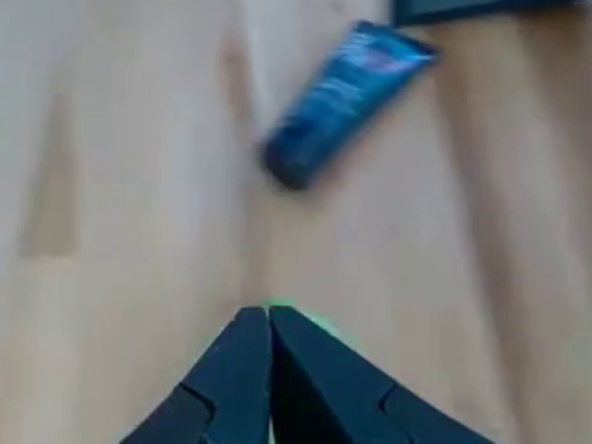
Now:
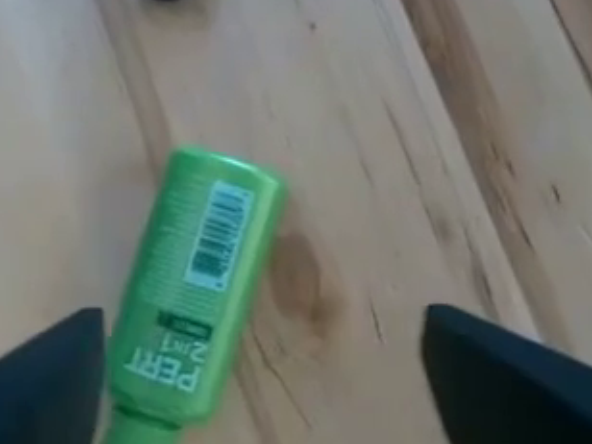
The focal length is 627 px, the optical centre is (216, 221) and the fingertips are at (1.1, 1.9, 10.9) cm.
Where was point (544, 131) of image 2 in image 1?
[565, 356]
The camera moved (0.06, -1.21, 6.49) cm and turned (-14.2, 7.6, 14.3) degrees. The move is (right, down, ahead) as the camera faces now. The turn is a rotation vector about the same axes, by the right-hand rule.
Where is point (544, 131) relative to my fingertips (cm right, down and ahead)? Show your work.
In image 1: (565, 356)
Lens distortion: small
Without the rotation = (565, 356) rotated by (14.2, -7.6, -14.3) degrees = (464, 123)
Parallax in x = 464 − 544 = -80 px
Pixels from centre = 464 − 216 = 248 px
Depth = (focal length × move right − pixels from centre × move ahead) / parallax = (627 × 0.06 − 248 × 6.49) / (-80) = (37.62 − 1609.52) / (-80) = -1571.9 / (-80) = 19.6 cm
Right of the camera = (x − centre x) × depth / focal length = (544 − 216) × 19.6 / 627 = 10.3 cm
Down from the camera = (y − centre y) × depth / focal length = (131 − 221) × 19.6 / 627 = -2.8 cm
Offset = (right, down, depth) − fingertips = (10.3, -2.8, 19.6) − (1.1, 1.9, 10.9) = (9.2, -4.7, 8.7) cm
Between the fingers? no
